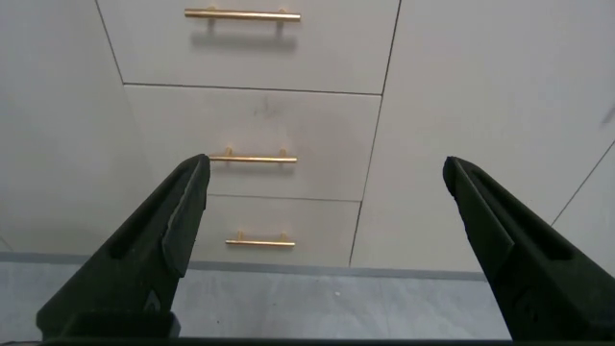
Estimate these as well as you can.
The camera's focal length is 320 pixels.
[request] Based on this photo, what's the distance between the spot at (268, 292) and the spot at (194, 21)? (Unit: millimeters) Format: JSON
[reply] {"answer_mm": 587}
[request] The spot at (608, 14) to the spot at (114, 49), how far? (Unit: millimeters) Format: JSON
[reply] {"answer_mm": 651}
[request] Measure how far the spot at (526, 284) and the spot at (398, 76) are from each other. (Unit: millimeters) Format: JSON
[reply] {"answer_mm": 412}
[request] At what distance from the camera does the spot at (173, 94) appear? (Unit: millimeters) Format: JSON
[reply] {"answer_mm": 487}
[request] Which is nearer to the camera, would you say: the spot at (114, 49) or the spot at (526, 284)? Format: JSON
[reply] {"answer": "spot at (526, 284)"}
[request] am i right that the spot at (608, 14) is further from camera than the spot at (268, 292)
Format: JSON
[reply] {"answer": false}
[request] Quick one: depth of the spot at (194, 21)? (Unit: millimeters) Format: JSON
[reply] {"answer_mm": 416}
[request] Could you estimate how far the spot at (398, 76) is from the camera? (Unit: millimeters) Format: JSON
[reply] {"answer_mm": 451}
